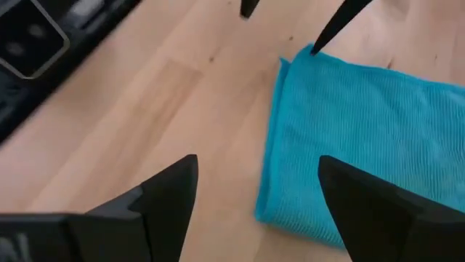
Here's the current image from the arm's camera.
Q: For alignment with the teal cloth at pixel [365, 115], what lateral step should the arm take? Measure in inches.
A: Around 3.8 in to the right.
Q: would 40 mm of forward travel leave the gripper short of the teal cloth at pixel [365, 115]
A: Yes.
